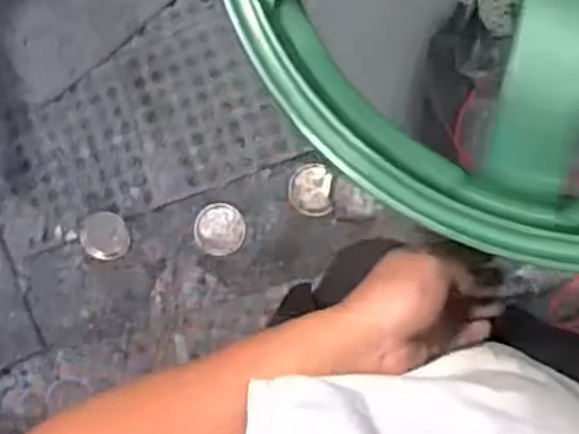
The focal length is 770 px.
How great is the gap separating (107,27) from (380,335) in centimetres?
117.7

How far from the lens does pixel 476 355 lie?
0.500m

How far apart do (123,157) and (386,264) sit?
1077 mm

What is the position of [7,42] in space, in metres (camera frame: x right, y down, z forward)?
(-0.576, -0.357, 1.549)

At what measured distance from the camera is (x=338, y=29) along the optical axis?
1478 millimetres

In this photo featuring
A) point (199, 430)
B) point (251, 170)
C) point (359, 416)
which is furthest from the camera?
point (251, 170)

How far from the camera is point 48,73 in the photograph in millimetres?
1548

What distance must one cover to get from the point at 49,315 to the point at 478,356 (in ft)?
4.206

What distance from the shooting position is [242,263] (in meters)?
1.544

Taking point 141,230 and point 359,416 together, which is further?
point 141,230

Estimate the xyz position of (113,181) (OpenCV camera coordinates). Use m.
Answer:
(-0.356, -0.073, 1.562)

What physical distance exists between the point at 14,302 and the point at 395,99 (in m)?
0.876

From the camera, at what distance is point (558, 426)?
1.360 feet

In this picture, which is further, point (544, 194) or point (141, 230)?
point (141, 230)

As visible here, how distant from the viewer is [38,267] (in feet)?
5.245

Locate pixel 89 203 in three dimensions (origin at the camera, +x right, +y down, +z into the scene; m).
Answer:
(-0.406, -0.029, 1.575)

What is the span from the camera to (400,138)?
1.500 ft

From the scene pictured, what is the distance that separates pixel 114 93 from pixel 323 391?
4.024ft

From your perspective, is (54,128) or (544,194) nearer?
(544,194)

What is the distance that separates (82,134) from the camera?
1557 mm

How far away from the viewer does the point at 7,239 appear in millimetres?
1588

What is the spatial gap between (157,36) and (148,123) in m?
0.178

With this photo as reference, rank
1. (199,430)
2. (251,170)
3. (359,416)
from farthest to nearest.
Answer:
(251,170) → (199,430) → (359,416)
